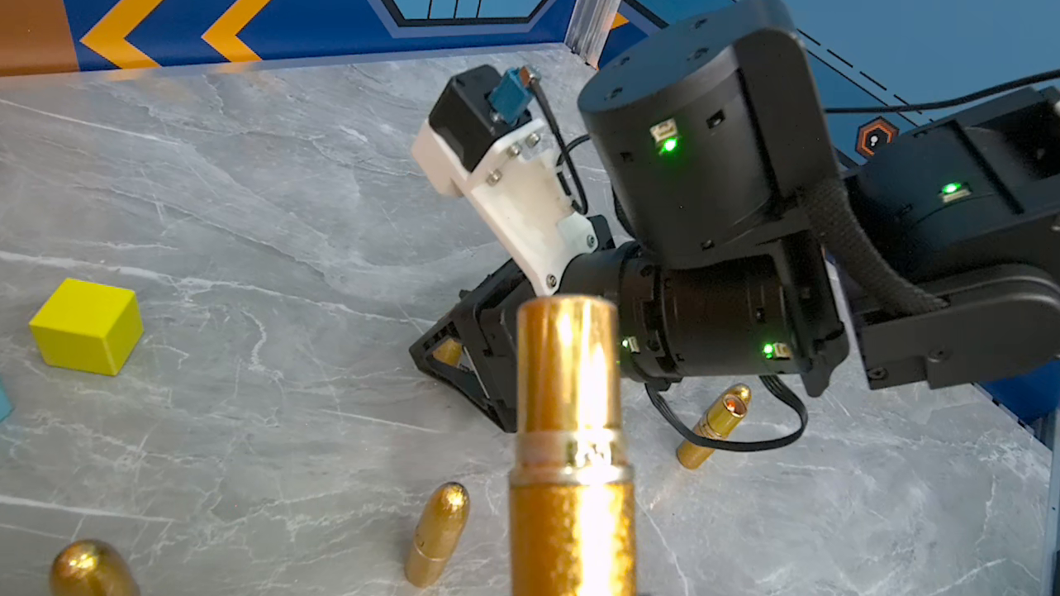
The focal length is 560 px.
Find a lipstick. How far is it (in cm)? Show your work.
Position in the image: (572, 538)
Opposite edges: (509, 533), (634, 529)
Size in pixels = √((634 - 509)² + (533 - 529)²) = 125 px
True size ≈ 1.7 cm
Depth = focal length · true size / size in pixels = 560 · 1.7 / 125 = 7.6 cm
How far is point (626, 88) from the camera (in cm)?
16.8
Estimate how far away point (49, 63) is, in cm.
41.2
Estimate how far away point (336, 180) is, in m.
0.423
